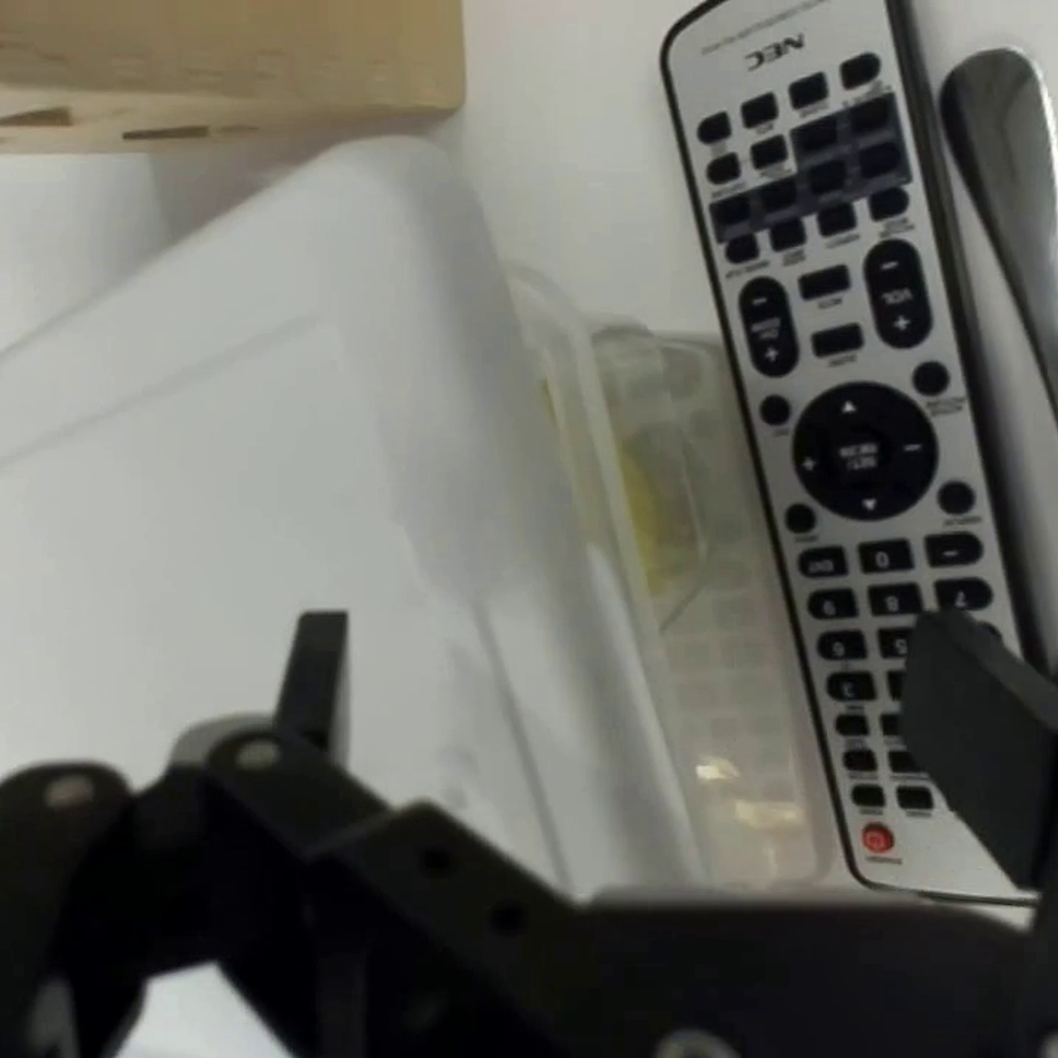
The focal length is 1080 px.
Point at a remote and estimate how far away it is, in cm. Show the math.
Position in the image: (861, 447)
Opposite edges: (758, 475), (986, 424)
Size in the image = √((986 - 758)² + (475 - 424)²) = 234 px
Actual size ≈ 4.8 cm
Depth = focal length · actual size / size in the image = 1080 · 4.8 / 234 = 22.2 cm
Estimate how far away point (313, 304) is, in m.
0.17
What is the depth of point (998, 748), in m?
0.14
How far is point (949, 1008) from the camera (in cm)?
8.4
